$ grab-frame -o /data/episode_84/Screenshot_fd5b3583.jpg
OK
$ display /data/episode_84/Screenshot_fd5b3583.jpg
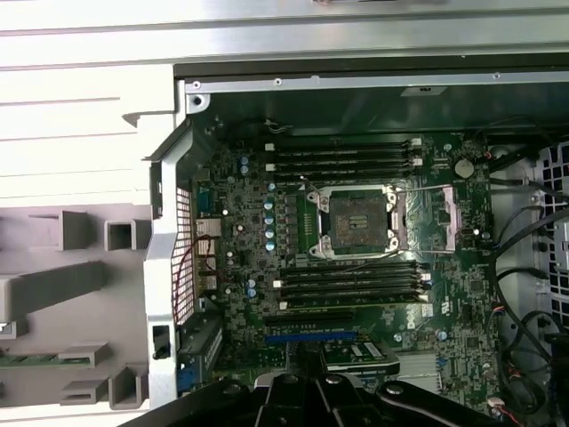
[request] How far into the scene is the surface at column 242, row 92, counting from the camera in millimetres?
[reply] 216 millimeters.
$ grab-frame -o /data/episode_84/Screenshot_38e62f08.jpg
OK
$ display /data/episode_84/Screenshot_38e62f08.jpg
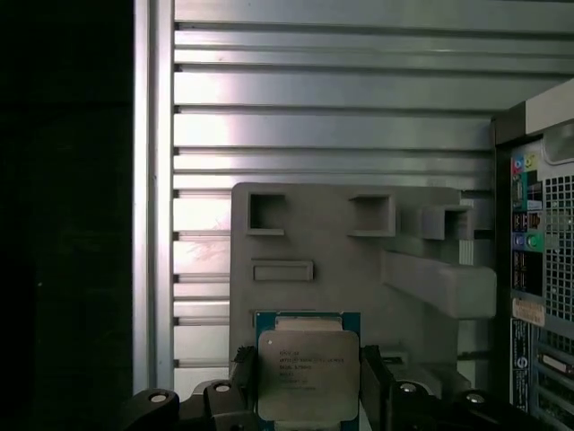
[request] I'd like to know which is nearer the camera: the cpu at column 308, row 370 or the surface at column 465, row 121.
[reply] The cpu at column 308, row 370.
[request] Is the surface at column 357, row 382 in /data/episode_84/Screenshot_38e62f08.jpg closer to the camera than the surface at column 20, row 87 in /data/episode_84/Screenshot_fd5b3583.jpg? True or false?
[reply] True.
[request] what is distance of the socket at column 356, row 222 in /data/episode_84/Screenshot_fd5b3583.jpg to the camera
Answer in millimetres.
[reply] 363 millimeters.
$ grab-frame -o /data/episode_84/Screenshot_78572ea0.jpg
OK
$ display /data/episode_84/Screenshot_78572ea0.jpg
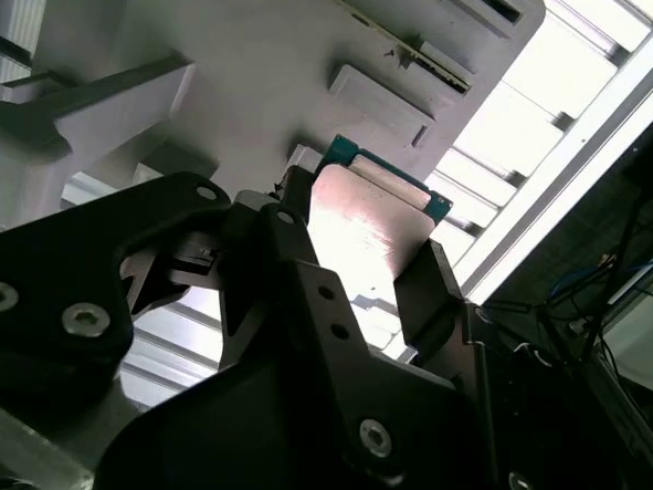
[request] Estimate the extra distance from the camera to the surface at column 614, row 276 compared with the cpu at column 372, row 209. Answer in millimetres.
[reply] 899 millimeters.
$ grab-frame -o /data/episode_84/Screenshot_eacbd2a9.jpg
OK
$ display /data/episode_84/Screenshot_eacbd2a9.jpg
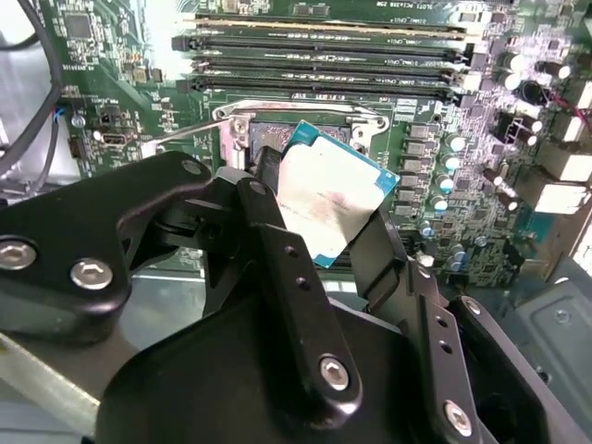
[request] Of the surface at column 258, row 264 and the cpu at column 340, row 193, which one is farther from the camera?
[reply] The cpu at column 340, row 193.
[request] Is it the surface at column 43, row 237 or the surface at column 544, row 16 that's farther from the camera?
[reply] The surface at column 544, row 16.
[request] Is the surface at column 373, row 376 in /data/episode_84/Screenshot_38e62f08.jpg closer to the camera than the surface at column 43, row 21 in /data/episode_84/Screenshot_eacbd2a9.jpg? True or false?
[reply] True.
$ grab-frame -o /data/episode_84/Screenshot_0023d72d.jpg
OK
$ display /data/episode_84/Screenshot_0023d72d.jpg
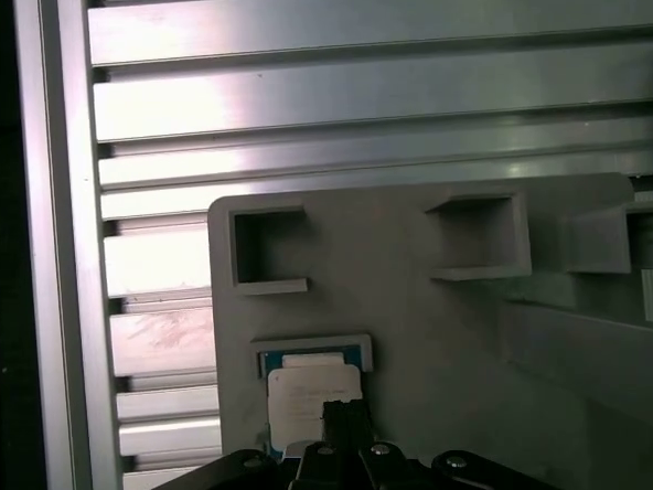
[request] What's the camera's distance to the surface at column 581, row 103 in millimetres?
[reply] 231 millimeters.
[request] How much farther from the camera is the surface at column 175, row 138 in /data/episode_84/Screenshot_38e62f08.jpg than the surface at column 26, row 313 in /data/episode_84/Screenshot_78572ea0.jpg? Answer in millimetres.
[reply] 271 millimeters.
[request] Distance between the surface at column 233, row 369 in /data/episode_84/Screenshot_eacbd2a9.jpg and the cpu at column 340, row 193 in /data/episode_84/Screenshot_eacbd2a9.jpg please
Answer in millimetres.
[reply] 97 millimeters.
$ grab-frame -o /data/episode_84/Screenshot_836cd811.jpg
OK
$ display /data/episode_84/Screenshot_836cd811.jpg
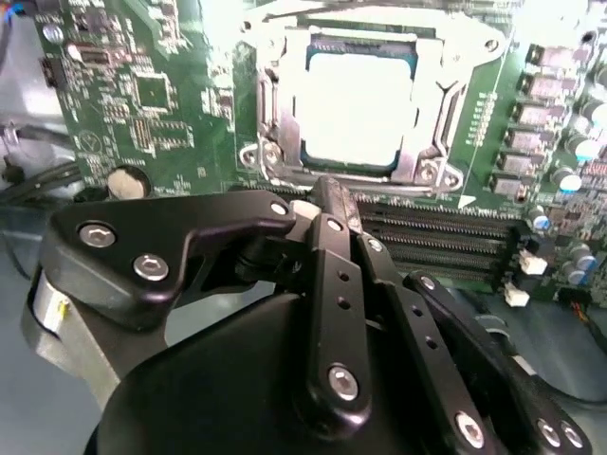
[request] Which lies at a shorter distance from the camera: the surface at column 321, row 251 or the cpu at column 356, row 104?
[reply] The surface at column 321, row 251.
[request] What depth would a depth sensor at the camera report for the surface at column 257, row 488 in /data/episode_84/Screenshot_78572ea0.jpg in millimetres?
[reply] 58 millimeters.
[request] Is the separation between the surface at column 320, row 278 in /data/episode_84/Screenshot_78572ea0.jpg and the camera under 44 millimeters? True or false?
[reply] False.
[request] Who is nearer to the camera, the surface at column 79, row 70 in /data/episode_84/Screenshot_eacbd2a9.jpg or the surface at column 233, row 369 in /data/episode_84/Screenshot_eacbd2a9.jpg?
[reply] The surface at column 233, row 369 in /data/episode_84/Screenshot_eacbd2a9.jpg.
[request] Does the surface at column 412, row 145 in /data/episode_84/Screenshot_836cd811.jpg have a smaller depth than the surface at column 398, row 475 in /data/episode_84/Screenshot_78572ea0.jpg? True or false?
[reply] False.
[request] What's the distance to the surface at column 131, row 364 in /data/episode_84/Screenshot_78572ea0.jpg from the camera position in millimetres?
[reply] 351 millimeters.
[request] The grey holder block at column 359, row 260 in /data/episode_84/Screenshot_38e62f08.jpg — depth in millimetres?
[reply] 334 millimeters.
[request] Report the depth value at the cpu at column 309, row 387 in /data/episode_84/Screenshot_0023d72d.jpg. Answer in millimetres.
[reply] 199 millimeters.
